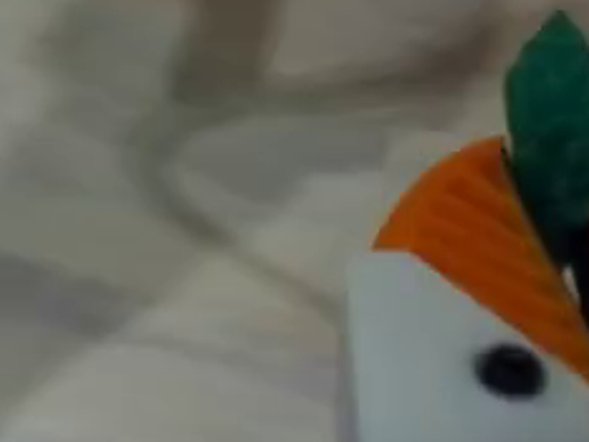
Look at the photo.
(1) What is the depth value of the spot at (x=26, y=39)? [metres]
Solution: 0.248 metres from the camera.
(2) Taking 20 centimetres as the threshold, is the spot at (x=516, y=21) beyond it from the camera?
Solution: yes
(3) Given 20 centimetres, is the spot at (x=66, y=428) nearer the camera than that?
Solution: no
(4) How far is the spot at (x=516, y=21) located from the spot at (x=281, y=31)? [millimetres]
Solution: ~78 millimetres
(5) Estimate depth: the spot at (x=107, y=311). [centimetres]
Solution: Its depth is about 31.0 centimetres.
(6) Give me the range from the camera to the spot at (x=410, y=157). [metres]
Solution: That's 0.309 metres.
